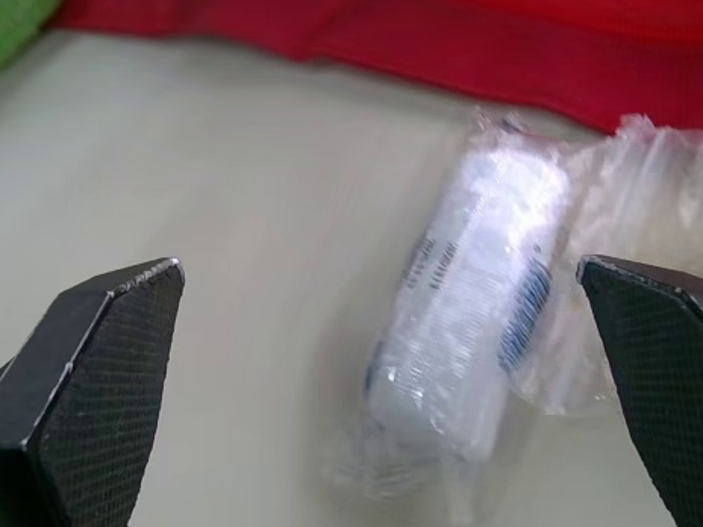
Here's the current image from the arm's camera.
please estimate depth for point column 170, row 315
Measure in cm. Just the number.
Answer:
9.5
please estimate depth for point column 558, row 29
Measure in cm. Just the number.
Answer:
17.3
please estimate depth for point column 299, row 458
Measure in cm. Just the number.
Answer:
13.8
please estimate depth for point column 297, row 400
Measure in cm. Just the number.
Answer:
14.5
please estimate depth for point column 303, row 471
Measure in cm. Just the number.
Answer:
13.7
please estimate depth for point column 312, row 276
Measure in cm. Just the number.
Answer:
16.0
